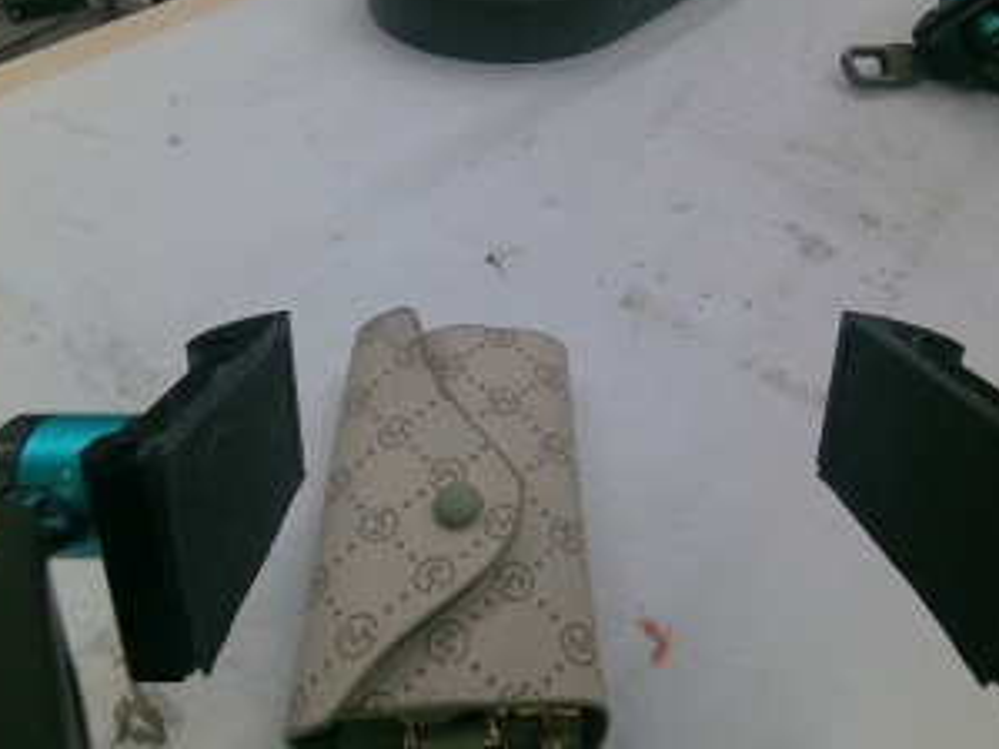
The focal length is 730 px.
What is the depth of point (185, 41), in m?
0.370
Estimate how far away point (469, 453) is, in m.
0.165
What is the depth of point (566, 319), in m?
0.238
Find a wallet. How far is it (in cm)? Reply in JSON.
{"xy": [452, 657], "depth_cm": 14.0}
